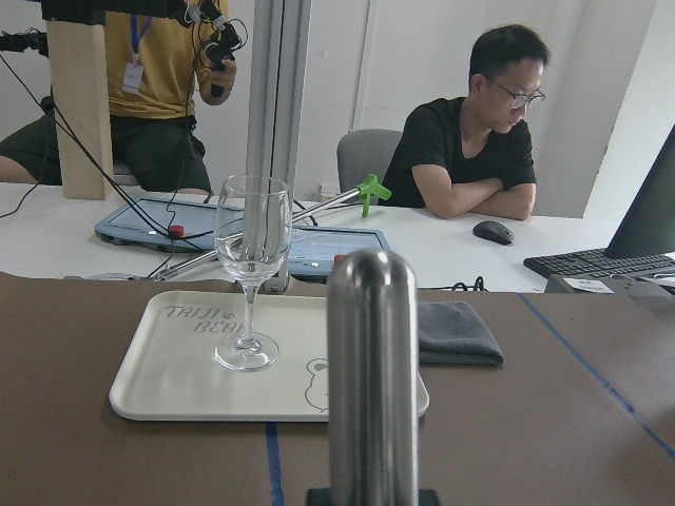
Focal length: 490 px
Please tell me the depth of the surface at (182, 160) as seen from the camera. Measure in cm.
roughly 151.1cm
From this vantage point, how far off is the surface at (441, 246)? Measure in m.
roughly 1.205m
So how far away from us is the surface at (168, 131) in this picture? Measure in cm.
roughly 156.7cm
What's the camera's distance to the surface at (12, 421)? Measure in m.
roughly 0.419m
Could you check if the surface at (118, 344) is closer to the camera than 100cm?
yes
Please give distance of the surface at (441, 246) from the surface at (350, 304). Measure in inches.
roughly 44.8in
